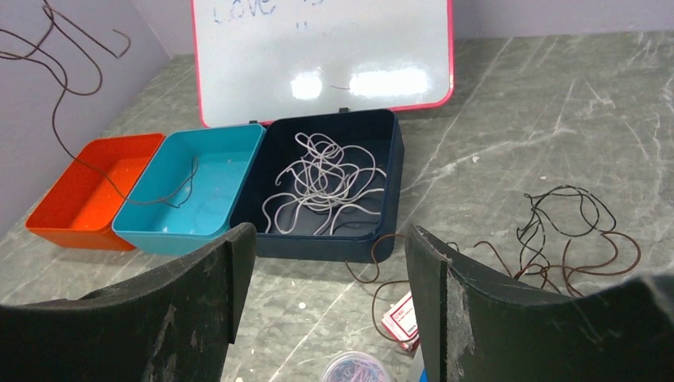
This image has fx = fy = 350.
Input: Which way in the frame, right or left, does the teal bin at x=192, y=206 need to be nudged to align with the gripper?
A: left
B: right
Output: B
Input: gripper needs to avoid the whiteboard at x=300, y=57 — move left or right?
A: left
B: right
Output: B
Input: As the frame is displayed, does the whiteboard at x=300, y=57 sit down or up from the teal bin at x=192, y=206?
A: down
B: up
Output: B
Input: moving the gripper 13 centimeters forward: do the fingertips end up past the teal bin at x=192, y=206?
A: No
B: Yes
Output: A
